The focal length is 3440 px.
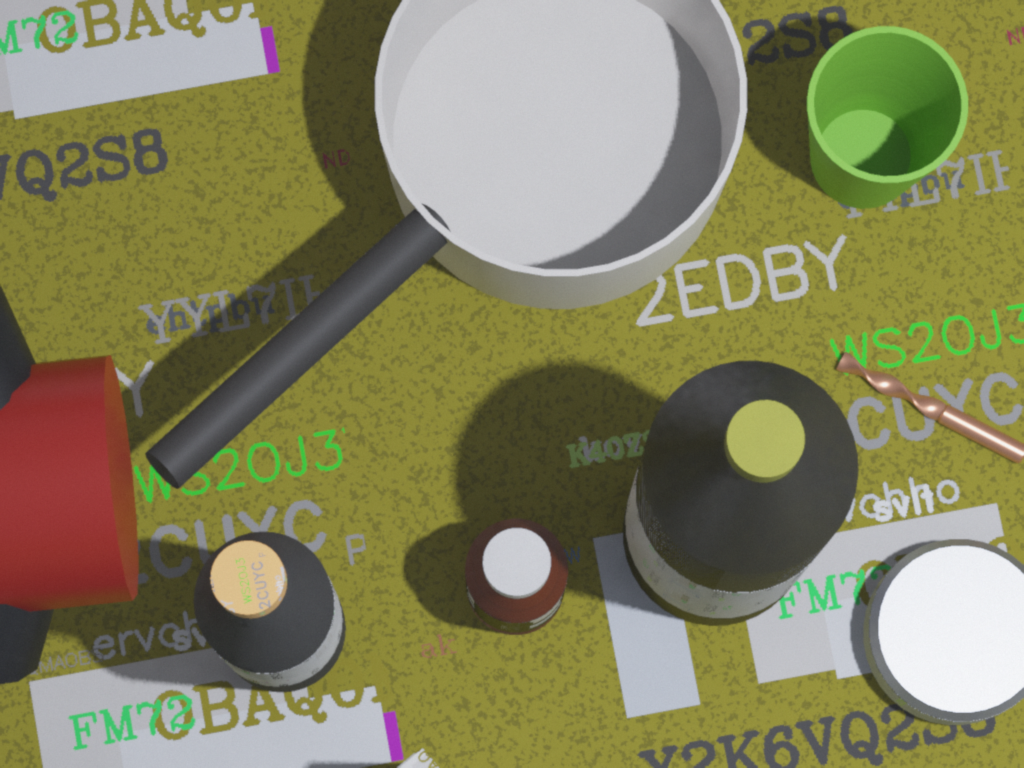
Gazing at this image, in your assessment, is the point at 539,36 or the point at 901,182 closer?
the point at 901,182

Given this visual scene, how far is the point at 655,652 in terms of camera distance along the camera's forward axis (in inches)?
63.96

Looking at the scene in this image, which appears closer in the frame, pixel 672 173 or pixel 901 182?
pixel 901 182

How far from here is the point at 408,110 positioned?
166.2cm

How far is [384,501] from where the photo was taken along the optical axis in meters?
1.636

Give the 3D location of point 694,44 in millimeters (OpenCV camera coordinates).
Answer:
(88, -164, 1658)

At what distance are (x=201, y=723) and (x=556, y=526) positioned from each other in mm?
191

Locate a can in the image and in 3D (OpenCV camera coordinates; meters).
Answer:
(949, 632), at (0.202, 0.115, 1.592)

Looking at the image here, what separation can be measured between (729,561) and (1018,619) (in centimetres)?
25.1

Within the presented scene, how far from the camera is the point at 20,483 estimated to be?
4.506ft

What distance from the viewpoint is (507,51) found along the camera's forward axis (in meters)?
1.667

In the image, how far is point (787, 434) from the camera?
132.7 cm

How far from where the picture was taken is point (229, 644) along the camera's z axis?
1471 millimetres

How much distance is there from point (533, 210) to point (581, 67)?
0.074 meters

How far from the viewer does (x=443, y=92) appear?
166.4cm

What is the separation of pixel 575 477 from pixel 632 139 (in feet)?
0.546

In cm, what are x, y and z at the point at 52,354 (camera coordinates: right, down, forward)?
(-22.0, -1.4, 164.6)
